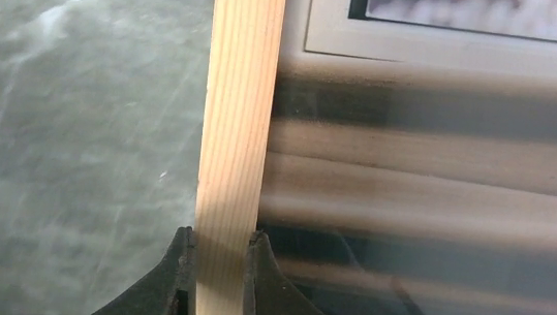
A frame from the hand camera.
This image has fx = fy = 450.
<question>Give the 3D distance separating pixel (359, 70) and pixel (294, 88). [cm] Just the number.</question>
<answer>2.5</answer>
<question>Please tell me the depth of pixel (359, 70) as seen from the camera. [cm] Just the number.</question>
<answer>17.3</answer>
<question>At what distance from the camera does pixel (294, 88) appear? [cm] Just the number.</question>
<answer>17.4</answer>
<question>how far away is pixel (327, 123) from the camera in this shot
[cm] Just the number.</question>
<answer>17.8</answer>
